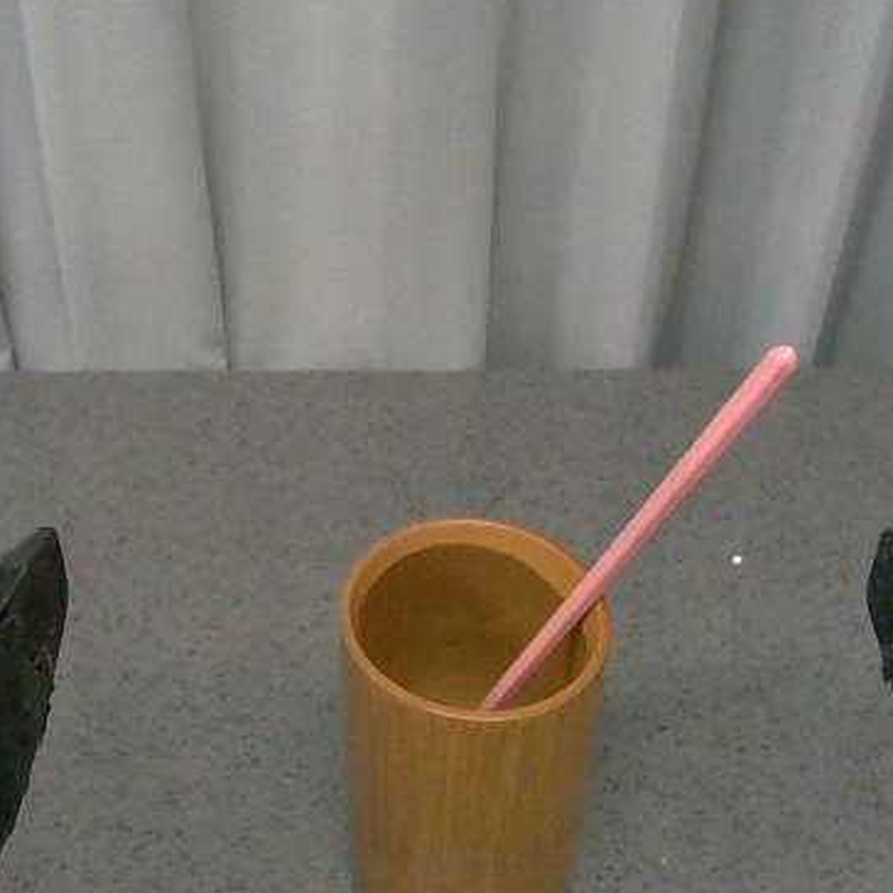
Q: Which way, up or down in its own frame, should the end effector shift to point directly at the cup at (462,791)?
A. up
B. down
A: B
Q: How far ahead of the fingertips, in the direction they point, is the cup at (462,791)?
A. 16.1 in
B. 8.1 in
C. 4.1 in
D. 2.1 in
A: C
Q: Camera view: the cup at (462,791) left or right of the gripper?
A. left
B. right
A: B
